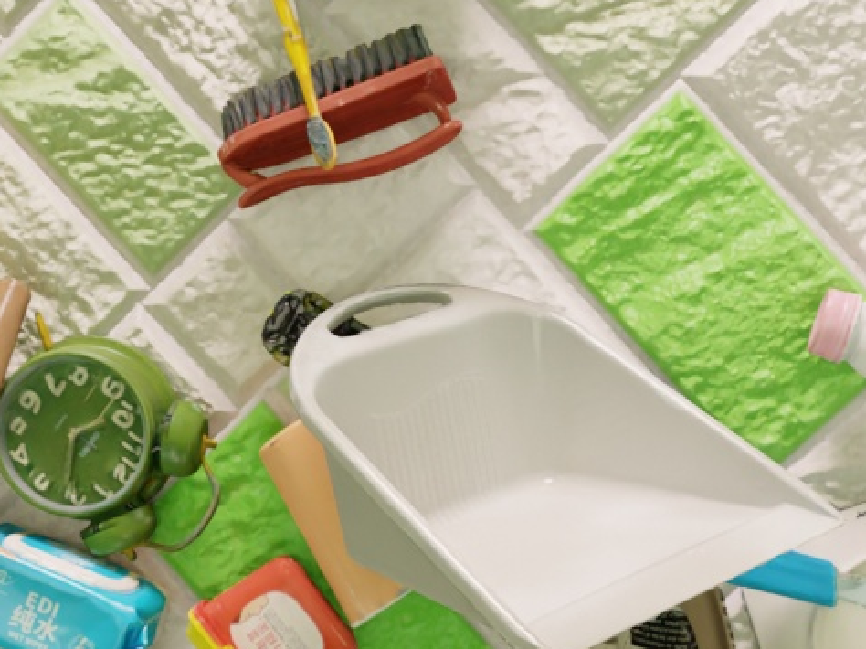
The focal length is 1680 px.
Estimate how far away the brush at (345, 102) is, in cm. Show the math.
Opposite edges: (221, 166), (451, 77)
Actual size across the view ~ 14.5 cm
Size in the image = sqrt((451 - 221)**2 + (166 - 77)**2) = 247 px
Distance from the camera = focal length * actual size / size in the image = 1680 * 14.5 / 247 = 98.6 cm
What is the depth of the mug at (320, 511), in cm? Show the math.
Opposite edges: (277, 432), (379, 612)
Actual size across the view ~ 12.5 cm
Size in the image = sqrt((379 - 277)**2 + (612 - 432)**2) = 207 px
Distance from the camera = focal length * actual size / size in the image = 1680 * 12.5 / 207 = 101.4 cm
